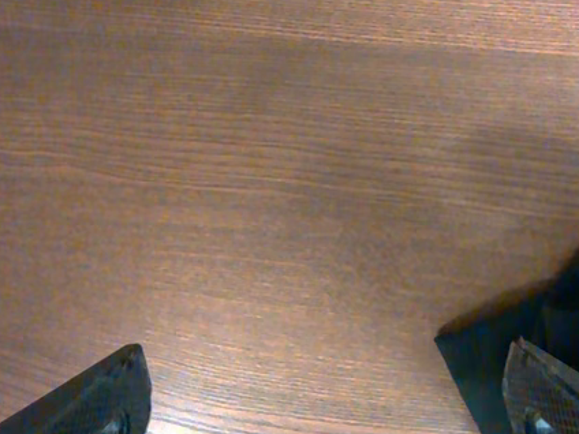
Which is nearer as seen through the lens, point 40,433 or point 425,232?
point 40,433

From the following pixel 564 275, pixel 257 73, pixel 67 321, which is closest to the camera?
pixel 564 275

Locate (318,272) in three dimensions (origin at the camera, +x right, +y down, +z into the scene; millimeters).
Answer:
(20, 36, 290)

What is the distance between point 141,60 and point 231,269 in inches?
6.25

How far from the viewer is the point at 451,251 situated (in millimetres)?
274

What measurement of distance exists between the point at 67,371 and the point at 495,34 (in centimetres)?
36.6

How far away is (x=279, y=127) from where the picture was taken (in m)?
0.297

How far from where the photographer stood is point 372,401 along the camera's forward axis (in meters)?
0.281

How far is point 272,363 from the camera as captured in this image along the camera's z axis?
0.294m

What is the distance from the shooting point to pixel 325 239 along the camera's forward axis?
289mm

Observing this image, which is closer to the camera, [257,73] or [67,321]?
[257,73]

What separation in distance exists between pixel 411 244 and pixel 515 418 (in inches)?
7.71

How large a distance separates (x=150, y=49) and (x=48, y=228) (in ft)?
0.473

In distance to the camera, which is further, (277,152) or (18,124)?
(18,124)

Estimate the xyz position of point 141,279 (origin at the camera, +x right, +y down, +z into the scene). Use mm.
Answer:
(-100, 42, 312)

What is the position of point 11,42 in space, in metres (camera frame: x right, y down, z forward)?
(-0.200, -0.126, 0.336)

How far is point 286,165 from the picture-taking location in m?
0.295

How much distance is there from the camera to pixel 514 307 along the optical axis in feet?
0.874

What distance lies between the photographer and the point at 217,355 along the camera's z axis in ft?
0.987

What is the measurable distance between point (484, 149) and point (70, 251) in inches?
11.34

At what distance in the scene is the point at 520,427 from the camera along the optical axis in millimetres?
85

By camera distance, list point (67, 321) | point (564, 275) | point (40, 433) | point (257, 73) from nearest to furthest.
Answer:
point (40, 433), point (564, 275), point (257, 73), point (67, 321)

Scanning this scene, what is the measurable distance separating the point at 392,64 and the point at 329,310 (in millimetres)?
166
